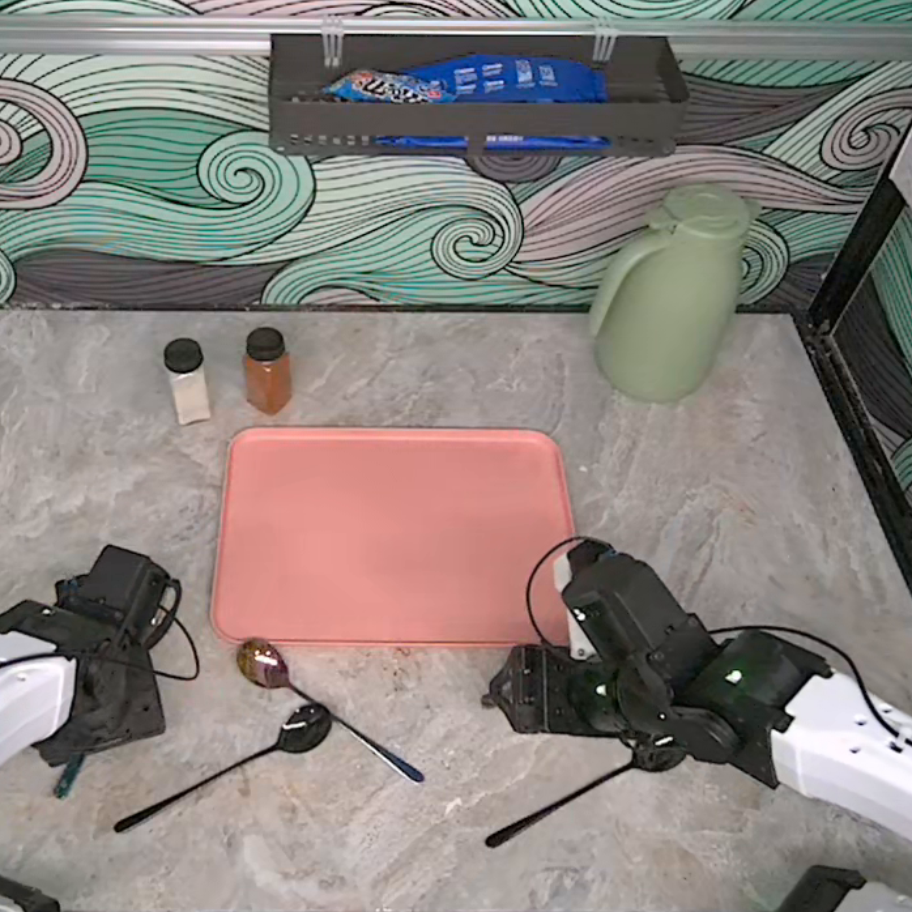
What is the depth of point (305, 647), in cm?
93.7
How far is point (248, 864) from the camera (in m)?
0.812
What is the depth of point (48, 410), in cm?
113.6
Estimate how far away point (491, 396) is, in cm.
115.2
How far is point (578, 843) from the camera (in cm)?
82.2
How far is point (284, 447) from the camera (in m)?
1.102
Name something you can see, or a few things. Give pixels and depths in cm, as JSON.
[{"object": "white spice jar", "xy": [183, 356], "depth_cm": 105.9}, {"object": "orange spice jar", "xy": [268, 365], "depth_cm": 107.7}]
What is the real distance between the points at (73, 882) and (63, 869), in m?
0.015
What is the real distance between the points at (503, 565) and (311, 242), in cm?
46.6
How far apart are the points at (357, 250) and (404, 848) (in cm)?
69.5
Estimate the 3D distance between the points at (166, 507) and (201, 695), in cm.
22.1
